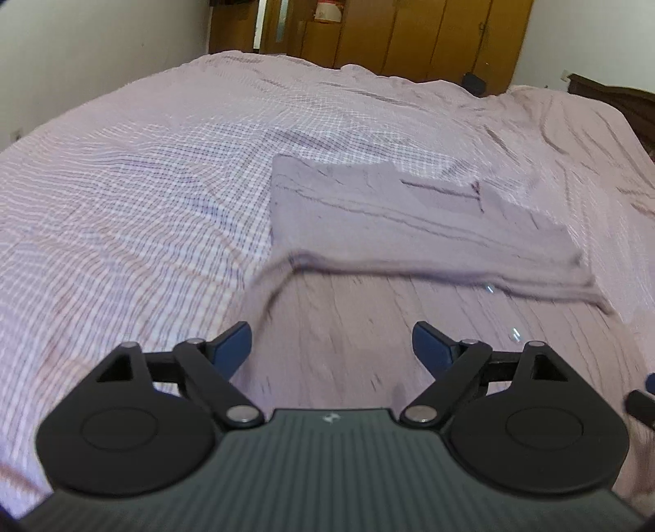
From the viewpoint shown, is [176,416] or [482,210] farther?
[482,210]

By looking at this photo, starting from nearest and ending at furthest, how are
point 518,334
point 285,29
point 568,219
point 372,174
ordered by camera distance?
point 518,334
point 372,174
point 568,219
point 285,29

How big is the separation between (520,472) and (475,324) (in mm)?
223

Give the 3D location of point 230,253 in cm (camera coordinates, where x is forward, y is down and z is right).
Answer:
(24.7, -0.3, -8.5)

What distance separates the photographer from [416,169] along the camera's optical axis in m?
0.468

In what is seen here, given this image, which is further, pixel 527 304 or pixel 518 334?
pixel 527 304

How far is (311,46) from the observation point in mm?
2320

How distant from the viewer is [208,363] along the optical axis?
8.2cm

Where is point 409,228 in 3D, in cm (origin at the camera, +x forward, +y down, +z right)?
(33.6, -3.3, 8.8)

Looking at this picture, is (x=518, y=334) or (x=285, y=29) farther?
(x=285, y=29)

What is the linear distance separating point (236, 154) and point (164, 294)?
234 mm

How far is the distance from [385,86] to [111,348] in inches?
49.79

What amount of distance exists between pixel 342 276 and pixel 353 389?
0.108m

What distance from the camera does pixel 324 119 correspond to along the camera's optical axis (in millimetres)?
552

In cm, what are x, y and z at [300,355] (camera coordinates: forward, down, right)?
(18.7, 6.3, -2.0)

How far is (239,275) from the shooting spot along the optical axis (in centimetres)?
22.9

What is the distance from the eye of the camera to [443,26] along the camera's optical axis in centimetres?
201.1

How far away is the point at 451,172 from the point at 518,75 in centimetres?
289.7

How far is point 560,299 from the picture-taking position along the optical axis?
290 mm

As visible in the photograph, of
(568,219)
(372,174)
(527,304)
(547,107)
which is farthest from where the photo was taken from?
(547,107)

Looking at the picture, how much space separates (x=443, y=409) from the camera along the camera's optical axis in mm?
62

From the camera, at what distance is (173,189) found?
0.980ft

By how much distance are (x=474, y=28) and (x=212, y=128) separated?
9.489 ft
